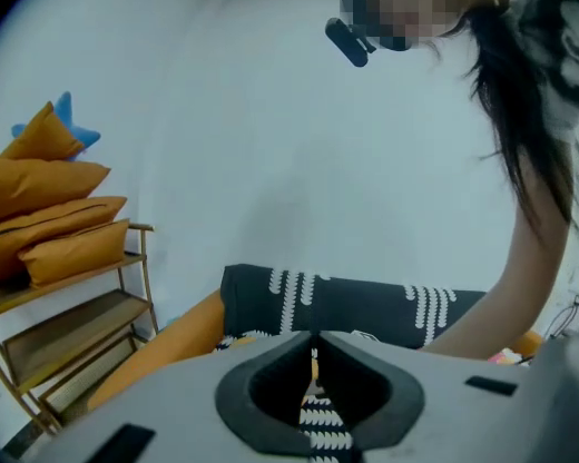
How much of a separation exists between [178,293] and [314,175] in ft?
2.79

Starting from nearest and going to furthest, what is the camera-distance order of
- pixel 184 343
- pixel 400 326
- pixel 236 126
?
pixel 184 343, pixel 400 326, pixel 236 126

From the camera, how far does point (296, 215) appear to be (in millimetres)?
676

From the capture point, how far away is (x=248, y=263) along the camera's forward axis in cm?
71.5

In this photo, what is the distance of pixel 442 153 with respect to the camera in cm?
56.8

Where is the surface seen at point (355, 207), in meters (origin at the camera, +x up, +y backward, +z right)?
(0.100, -0.645, 0.266)

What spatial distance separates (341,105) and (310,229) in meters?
0.56

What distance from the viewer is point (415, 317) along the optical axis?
55.9cm

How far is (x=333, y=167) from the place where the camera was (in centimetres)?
64.5

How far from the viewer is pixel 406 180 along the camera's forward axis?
0.61 meters

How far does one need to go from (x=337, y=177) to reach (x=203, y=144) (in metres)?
0.61

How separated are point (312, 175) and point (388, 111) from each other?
46.8 cm

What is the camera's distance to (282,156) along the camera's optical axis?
66.7 centimetres

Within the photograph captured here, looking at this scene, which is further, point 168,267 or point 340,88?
point 168,267

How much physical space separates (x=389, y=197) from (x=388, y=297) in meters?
0.43

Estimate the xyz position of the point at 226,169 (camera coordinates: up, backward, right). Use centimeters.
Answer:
(26.4, -69.4, -27.1)

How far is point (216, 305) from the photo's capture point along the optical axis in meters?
0.59

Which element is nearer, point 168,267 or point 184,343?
point 184,343

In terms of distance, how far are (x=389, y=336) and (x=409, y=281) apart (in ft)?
0.88

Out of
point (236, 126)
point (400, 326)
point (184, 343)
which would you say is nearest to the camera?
point (184, 343)

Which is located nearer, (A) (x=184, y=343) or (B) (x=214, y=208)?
(A) (x=184, y=343)

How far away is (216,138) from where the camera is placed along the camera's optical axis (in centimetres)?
68.8

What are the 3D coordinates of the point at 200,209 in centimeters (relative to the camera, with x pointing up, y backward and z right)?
(9.9, -71.9, -39.4)
